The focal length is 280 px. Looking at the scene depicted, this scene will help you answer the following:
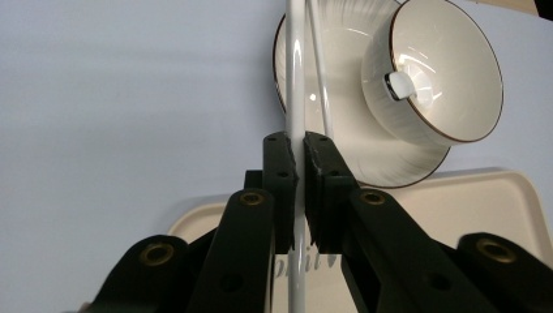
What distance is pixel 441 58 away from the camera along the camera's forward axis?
24.2cm

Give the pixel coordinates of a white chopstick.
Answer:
(295, 64)

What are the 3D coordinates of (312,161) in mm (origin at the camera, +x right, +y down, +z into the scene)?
(11, 1, 90)

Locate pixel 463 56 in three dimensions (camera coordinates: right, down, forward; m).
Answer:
(0.156, -0.084, 0.235)

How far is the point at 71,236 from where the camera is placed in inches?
6.50

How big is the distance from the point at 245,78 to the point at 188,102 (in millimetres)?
51

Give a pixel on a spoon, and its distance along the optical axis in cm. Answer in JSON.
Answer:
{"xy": [398, 84], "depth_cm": 16.4}

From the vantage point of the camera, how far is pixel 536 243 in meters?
0.302

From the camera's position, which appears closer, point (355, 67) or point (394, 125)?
point (394, 125)

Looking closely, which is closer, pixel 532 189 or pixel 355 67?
pixel 355 67

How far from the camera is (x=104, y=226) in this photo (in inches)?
6.82

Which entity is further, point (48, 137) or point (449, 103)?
point (449, 103)

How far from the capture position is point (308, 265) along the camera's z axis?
210mm

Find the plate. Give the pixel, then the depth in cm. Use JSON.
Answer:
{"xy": [346, 131], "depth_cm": 24.3}

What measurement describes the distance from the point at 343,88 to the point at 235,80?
3.78 inches

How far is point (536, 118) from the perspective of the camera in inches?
14.02

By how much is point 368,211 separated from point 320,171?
0.063ft

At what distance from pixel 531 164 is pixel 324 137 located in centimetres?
36.7

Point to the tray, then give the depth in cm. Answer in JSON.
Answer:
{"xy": [455, 201], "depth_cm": 27.4}

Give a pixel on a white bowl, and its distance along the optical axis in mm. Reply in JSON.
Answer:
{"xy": [436, 72], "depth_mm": 247}

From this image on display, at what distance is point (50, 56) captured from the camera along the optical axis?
178 millimetres

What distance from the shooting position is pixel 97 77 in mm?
187
